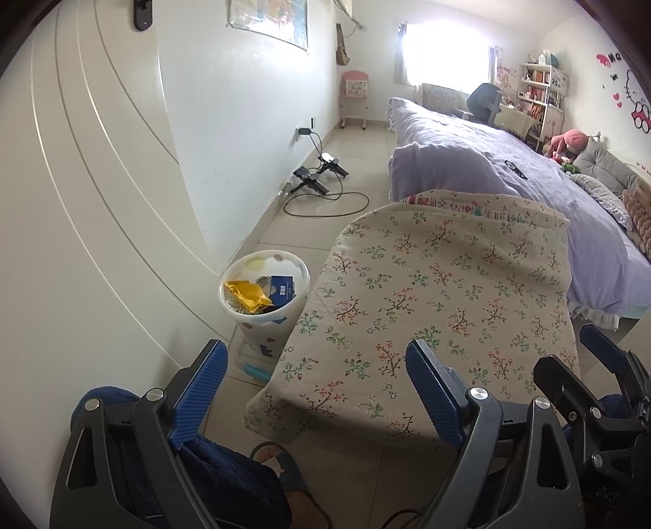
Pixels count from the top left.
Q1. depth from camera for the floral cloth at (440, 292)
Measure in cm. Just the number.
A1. 46.3

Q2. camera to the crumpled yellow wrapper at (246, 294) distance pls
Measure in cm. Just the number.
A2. 52.1

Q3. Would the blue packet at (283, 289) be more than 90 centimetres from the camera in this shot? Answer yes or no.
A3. No

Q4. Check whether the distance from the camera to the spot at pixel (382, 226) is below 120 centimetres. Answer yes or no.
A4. Yes

